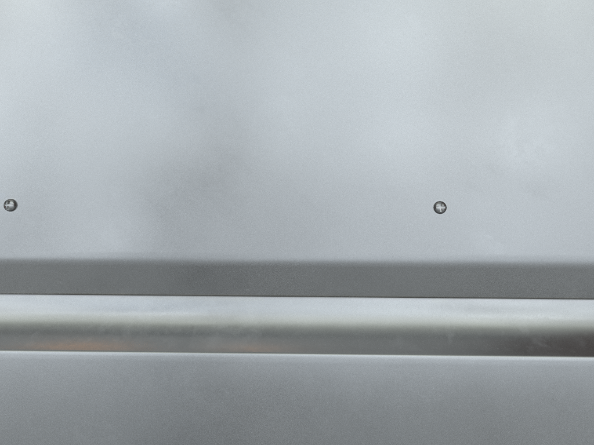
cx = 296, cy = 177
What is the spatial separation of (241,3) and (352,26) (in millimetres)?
78

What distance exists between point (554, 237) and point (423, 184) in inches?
3.6

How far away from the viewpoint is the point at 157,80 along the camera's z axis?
347 mm

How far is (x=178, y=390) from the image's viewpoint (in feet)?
1.04

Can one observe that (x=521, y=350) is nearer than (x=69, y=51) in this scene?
Yes

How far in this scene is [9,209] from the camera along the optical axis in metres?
0.34

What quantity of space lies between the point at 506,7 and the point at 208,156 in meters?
0.23

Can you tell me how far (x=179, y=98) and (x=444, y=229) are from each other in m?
0.20

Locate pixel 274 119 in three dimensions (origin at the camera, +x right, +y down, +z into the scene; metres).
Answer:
(-0.01, -0.04, 0.34)

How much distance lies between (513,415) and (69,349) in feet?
0.91

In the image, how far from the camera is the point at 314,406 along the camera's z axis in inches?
12.4

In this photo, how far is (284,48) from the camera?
1.14ft

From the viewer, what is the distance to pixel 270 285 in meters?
0.34

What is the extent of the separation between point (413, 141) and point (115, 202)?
0.66 ft

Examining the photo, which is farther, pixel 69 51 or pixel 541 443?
pixel 69 51

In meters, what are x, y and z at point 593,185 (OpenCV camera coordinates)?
(0.19, 0.01, 0.33)

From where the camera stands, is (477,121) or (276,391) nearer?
(276,391)

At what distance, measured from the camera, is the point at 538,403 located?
313 mm

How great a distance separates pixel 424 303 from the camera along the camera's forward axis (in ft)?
1.11

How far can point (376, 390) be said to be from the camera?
12.4 inches

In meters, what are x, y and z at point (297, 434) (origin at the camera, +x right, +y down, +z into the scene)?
(0.00, 0.16, 0.31)
